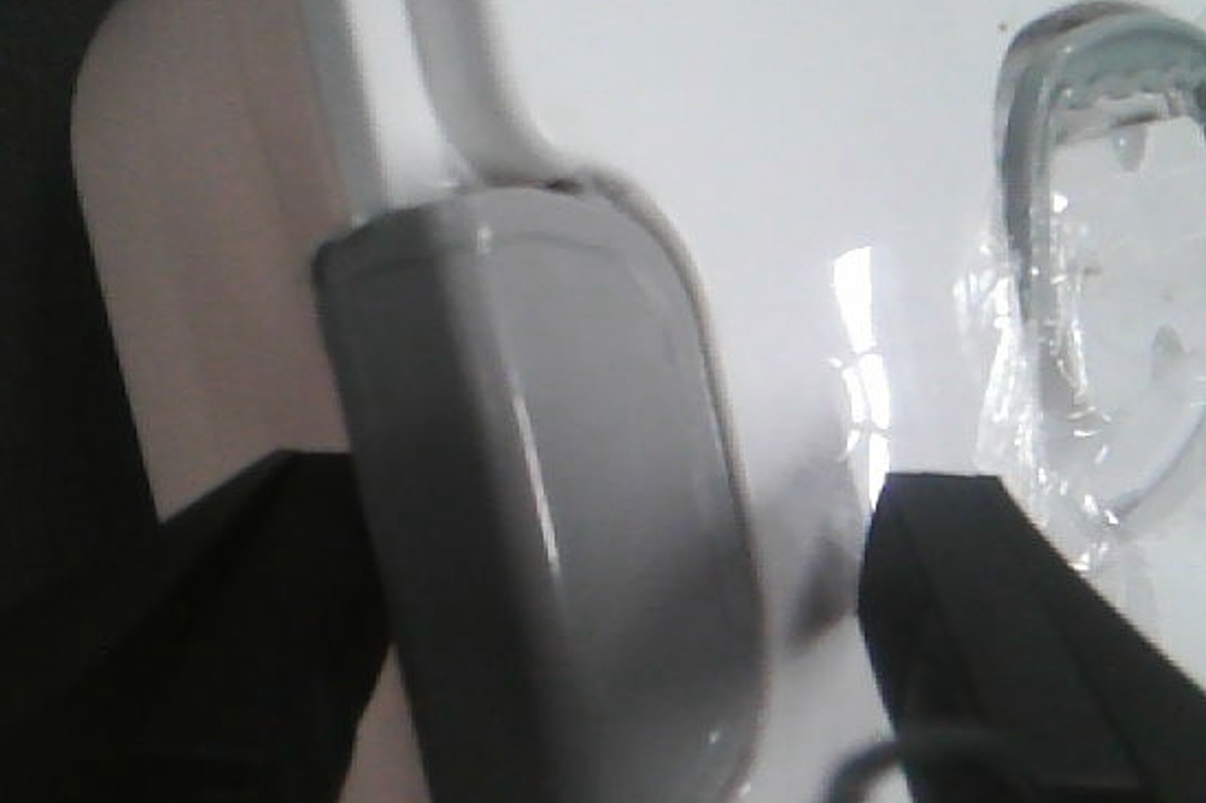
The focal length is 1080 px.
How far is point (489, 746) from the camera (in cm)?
8.9
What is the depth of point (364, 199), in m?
0.089
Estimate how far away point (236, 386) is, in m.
0.150
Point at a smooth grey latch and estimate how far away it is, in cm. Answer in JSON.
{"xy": [533, 553], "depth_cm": 8.4}
